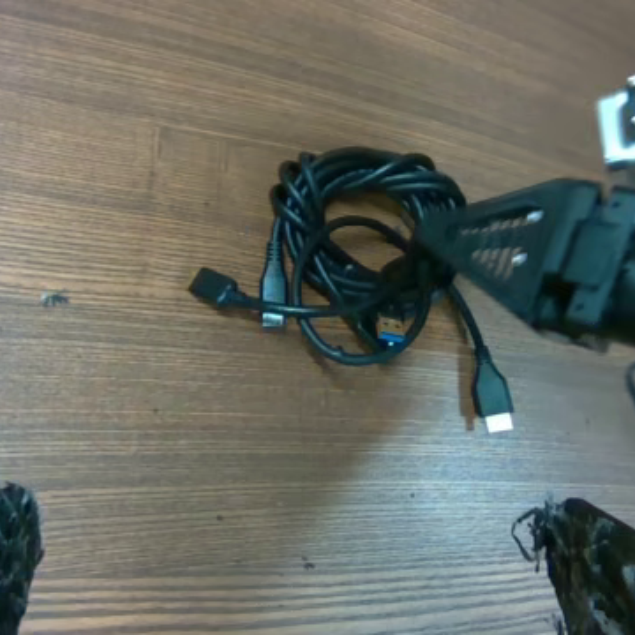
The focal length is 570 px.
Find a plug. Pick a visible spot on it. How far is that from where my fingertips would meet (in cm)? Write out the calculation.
Where the fingertips would meet: pixel (296, 521), depth: about 9.5 cm
Plug: pixel (491, 388), depth: about 35.1 cm
Forward = object depth - fingertip depth = 35.1 - 9.5 = 25.6 cm
Right of the fingertips: about 11.7 cm
Down from the fingertips: about 0.9 cm
Total distance = sqrt(forward^2 + right^2 + down^2) = sqrt(25.6^2 + 11.7^2 + 0.9^2) = 28.2 cm
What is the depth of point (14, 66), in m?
0.28
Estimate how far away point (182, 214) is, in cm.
29.6
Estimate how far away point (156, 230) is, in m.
0.29
